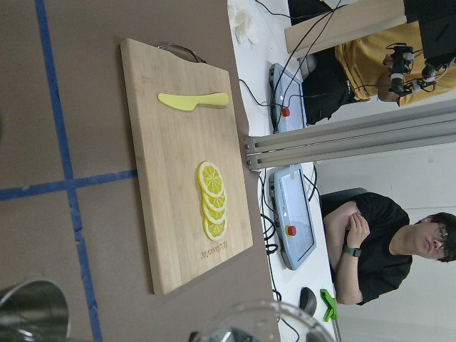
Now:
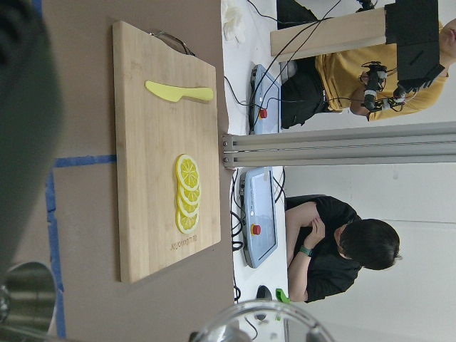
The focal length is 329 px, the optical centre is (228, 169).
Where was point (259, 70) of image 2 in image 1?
[277, 69]
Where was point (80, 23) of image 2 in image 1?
[88, 46]
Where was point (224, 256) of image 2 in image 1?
[258, 260]
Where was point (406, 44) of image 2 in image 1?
[429, 20]
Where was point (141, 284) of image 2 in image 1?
[175, 295]
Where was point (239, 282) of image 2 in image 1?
[279, 285]
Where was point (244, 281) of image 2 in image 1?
[285, 284]
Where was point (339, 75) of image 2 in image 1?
[362, 63]
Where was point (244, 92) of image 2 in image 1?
[264, 93]
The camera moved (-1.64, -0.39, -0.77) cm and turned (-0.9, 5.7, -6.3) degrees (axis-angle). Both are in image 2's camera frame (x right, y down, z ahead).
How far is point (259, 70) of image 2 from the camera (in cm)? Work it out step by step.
Same point in image 1: (277, 69)
Lens distortion: small
With the camera's turn undone = (277, 69) rotated by (0.9, -5.7, 6.3) degrees = (255, 69)
Disparity in x = 255 - 259 = -4 px, too small to triangulate
Depth: about 107.4 cm
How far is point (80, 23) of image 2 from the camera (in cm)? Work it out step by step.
Same point in image 1: (88, 46)
Lens distortion: small
With the camera's turn undone = (88, 46) rotated by (0.9, -5.7, 6.3) degrees = (62, 17)
Disparity in x = 62 - 80 = -18 px
Pixels from centre = 62 - 228 = -166 px
Depth = (focal length * move right - pixels from centre * move ahead) / disparity = (329 * (-1.64) - (-166) * (-0.77)) / (-18) = (-539.56 - 127.82) / (-18) = -667.38 / (-18) = 37.1 cm
